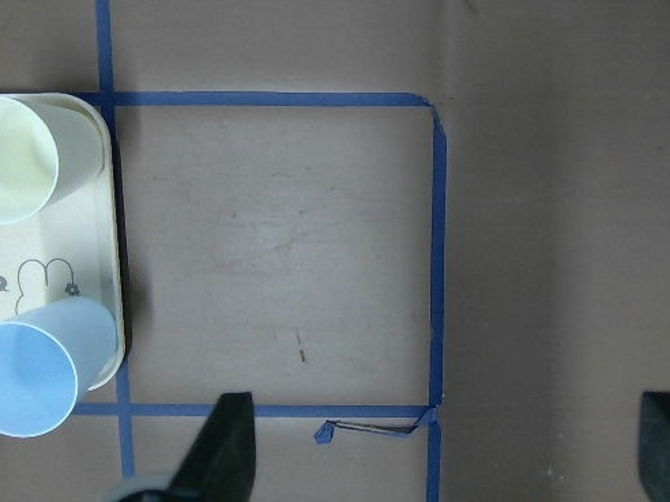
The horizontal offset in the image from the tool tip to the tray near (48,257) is twenty-eight centimetres to the left.
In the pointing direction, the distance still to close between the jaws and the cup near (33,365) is twenty-eight centimetres.
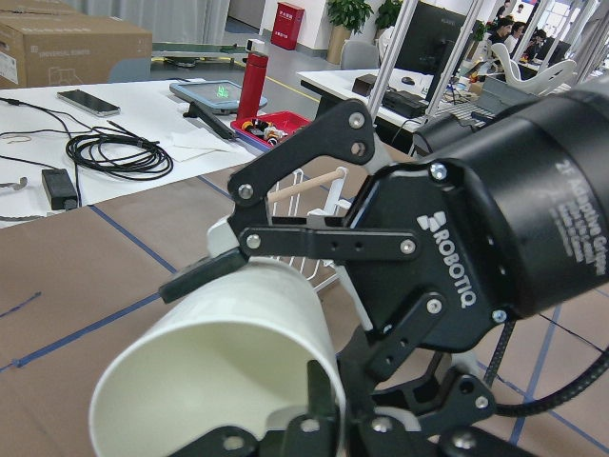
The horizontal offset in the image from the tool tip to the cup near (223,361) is five centimetres to the left.
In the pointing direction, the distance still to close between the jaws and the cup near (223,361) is four centimetres.
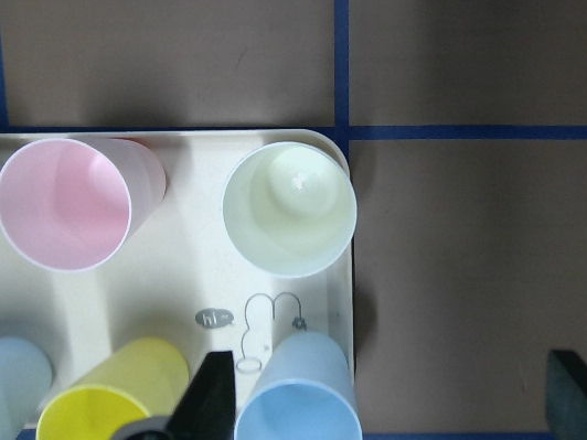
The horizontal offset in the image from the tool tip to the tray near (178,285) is fifteen centimetres to the left.
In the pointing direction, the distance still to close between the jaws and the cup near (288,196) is twenty-one centimetres.
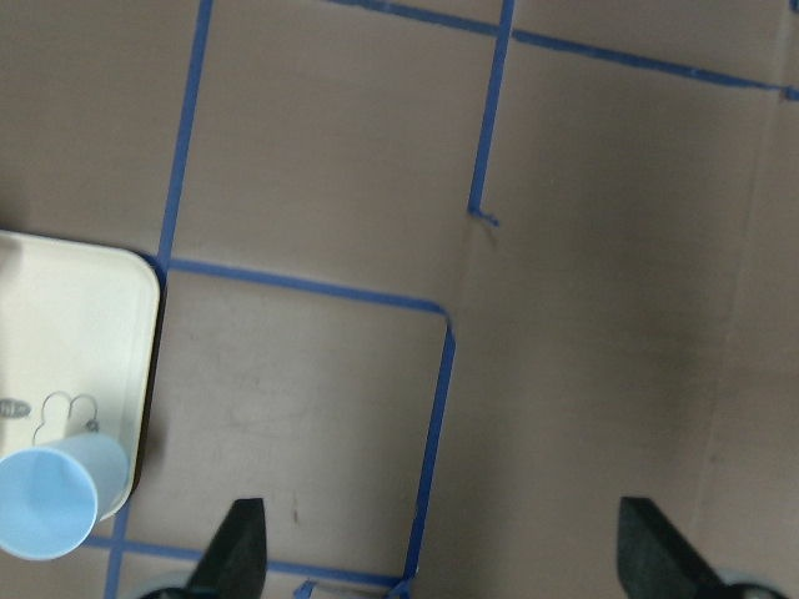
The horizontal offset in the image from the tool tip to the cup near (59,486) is twenty-eight centimetres to the left.
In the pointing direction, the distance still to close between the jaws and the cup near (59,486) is twenty-seven centimetres.
